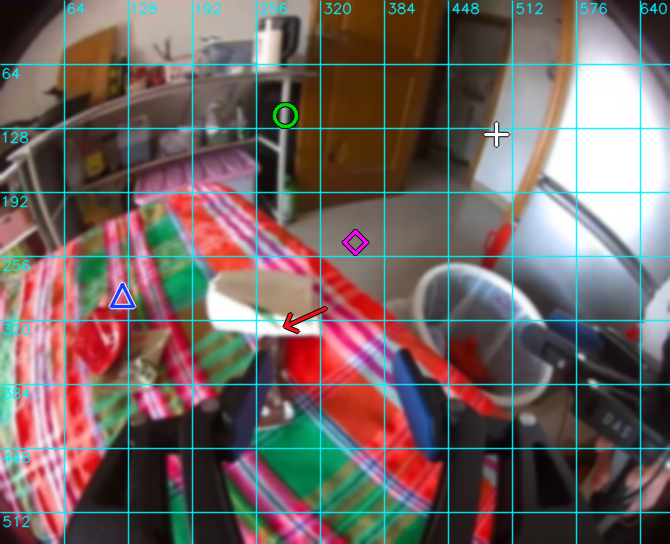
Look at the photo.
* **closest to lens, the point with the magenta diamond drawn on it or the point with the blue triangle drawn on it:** point with the blue triangle drawn on it
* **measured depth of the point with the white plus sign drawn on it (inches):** 67
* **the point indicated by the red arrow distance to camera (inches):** 6
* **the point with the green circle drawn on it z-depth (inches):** 32
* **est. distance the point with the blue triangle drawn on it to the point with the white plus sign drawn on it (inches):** 106
